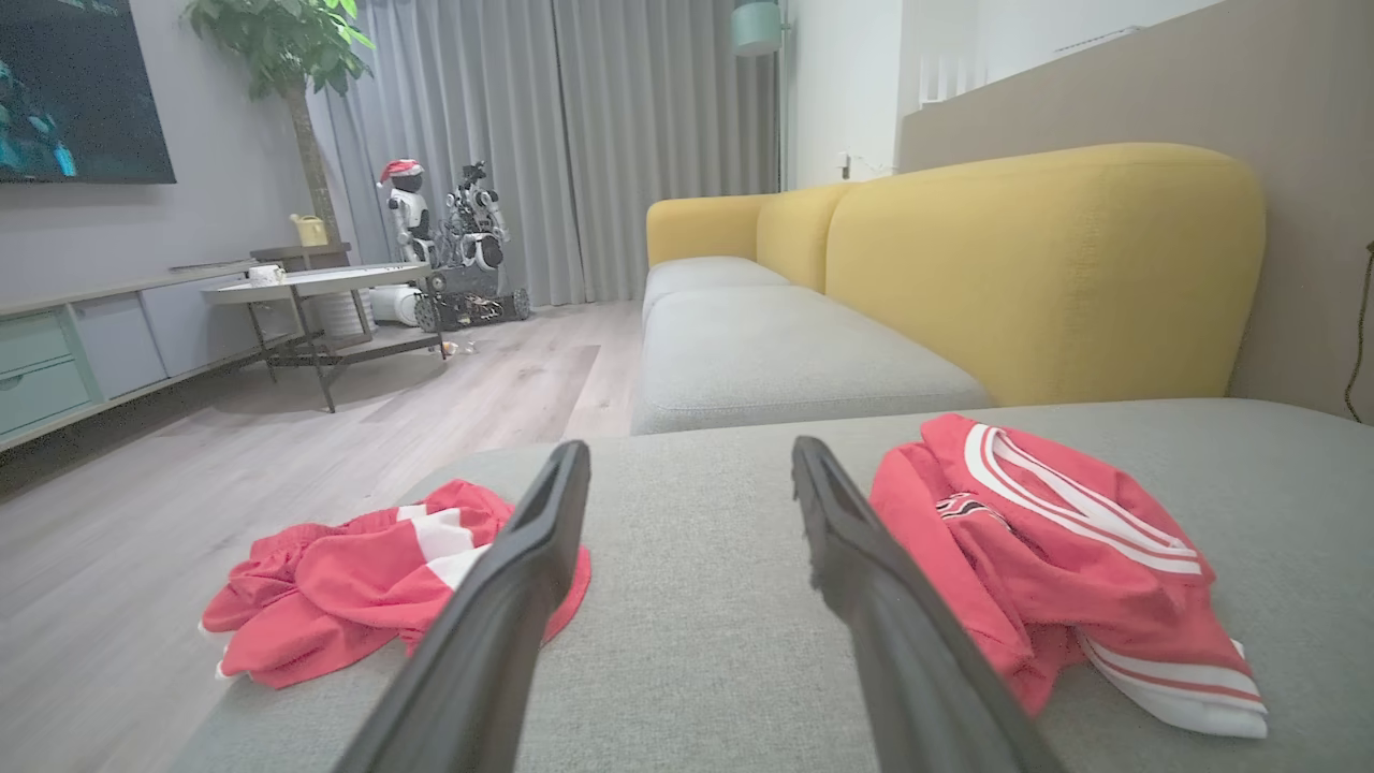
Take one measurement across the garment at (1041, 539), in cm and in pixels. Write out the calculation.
Real size ≈ 23.5 cm
Edge pixels: (946, 415), (1188, 728)
Size in the image = √((1188 - 946)² + (728 - 415)²) = 396 px
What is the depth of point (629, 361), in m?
2.299
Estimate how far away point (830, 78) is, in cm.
248.8
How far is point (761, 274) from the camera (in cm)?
214.2
